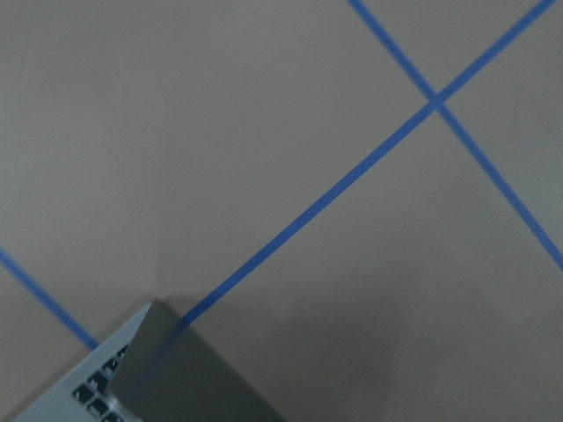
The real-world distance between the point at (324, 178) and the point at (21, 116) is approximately 28 cm.
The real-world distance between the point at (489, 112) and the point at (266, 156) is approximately 21 cm.
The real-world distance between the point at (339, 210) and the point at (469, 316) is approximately 17 cm.
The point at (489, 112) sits 38 cm from the camera.
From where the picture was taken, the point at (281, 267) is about 39 cm away.
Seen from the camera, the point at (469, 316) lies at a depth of 41 cm.
